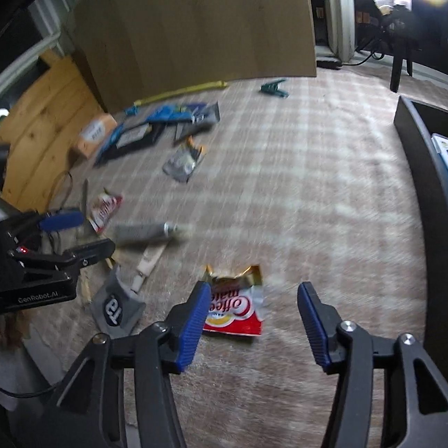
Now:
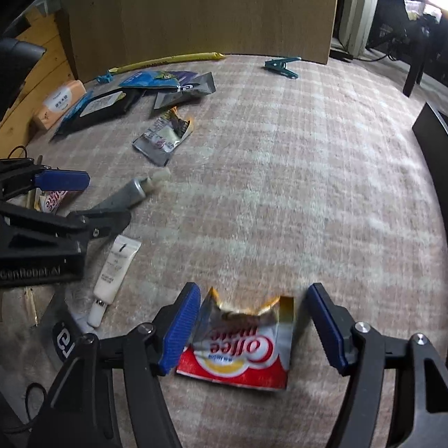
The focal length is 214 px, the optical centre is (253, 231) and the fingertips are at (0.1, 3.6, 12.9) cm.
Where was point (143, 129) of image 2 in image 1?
[169, 156]
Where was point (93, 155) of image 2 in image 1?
[132, 178]
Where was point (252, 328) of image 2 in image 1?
[235, 290]
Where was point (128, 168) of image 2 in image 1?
[160, 186]
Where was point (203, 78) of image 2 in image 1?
[211, 109]
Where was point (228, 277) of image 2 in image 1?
[228, 253]
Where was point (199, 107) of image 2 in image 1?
[209, 135]
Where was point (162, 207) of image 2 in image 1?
[185, 211]
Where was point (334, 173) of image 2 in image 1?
[309, 174]
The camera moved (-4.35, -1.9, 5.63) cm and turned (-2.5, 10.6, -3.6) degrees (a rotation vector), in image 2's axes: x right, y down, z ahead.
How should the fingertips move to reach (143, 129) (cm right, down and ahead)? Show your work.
Same point in image 1: (169, 156)
Lens distortion: too large to triangulate
Depth by eye: about 18.6 cm
Right of the camera: about -11.6 cm
Down from the camera: about -10.7 cm
From the fingertips = (right, down, depth) - fingertips = (-11.6, -10.7, 18.6) - (0.1, 3.6, 12.9) = (-11.7, -14.3, 5.7) cm
Is that point where the fingertips would close? no
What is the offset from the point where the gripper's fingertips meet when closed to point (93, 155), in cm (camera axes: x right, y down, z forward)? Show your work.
Same point in image 1: (132, 178)
Lens distortion: too large to triangulate
Depth by eye: about 17.6 cm
Right of the camera: about -17.7 cm
Down from the camera: about -8.3 cm
From the fingertips = (right, down, depth) - fingertips = (-17.7, -8.3, 17.6) - (0.1, 3.6, 12.9) = (-17.8, -11.9, 4.7) cm
Is that point where the fingertips would close? no
